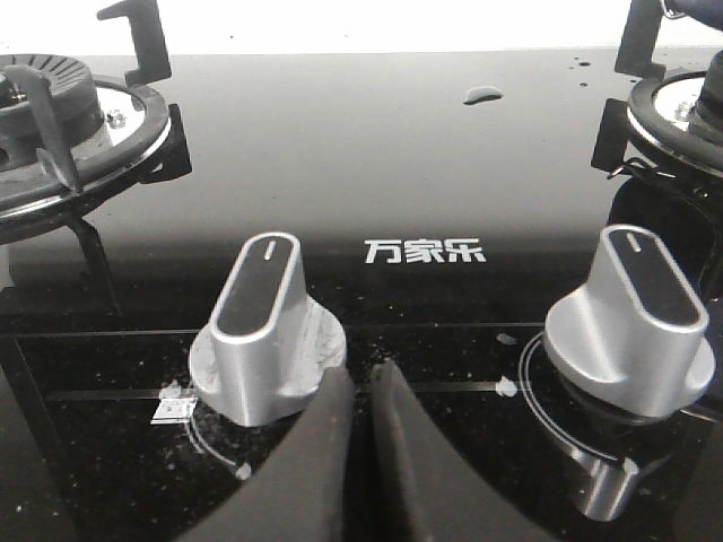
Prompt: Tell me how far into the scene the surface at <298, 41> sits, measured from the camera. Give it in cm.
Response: About 53cm.

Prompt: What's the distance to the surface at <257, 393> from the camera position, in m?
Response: About 0.14m.

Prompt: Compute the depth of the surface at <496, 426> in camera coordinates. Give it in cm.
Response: About 16cm.

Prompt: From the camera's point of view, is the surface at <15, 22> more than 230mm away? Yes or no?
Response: Yes.

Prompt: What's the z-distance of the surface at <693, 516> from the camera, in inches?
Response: About 5in.

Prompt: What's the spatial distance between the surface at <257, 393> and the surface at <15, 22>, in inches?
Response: About 21in.

